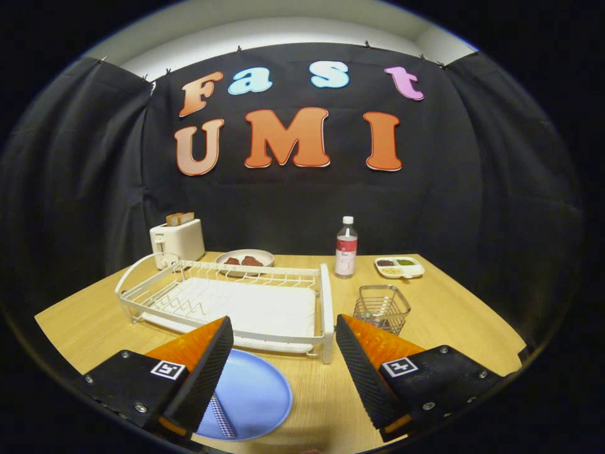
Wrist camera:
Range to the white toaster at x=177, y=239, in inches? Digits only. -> 21.6
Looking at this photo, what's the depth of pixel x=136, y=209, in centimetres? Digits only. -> 78.9
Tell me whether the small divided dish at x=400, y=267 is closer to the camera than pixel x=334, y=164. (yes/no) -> Yes.
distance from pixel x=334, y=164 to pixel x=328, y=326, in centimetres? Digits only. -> 70.7
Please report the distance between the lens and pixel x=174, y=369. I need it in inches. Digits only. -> 2.2
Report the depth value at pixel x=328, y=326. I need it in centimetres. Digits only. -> 23.1
